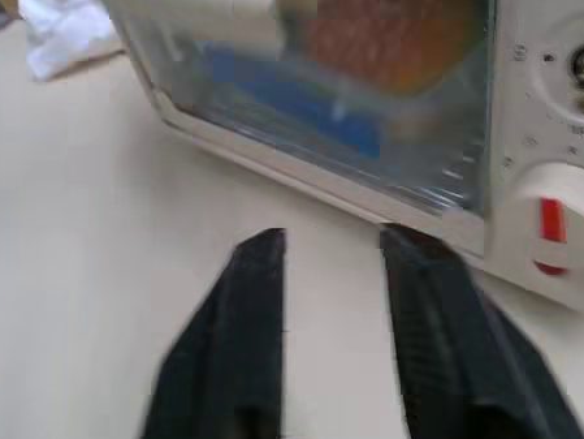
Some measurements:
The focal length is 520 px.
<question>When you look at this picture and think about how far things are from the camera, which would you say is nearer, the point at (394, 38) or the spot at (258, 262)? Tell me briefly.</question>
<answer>That's the spot at (258, 262).</answer>
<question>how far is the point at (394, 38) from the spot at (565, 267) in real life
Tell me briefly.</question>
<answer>~4.7 inches</answer>
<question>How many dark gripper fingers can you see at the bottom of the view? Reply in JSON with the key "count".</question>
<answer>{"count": 2}</answer>
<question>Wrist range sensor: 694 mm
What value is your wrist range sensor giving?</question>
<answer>My wrist range sensor reads 694 mm.</answer>
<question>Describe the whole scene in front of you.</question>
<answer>A white appliance that looks like a toaster oven sits on a pale surface, with a glass door and a control panel with knobs on the right. Blue and reddish-orange shapes show in the glass, and a crumpled white item lies at the top left. My dark gripper fingers reach up from the bottom of the view.</answer>
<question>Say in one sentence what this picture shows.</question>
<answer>My two dark gripper fingers point over a pale surface towards a white toaster oven with a glass door.</answer>
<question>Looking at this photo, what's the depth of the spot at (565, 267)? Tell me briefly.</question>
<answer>About 8.3 inches from the camera.</answer>
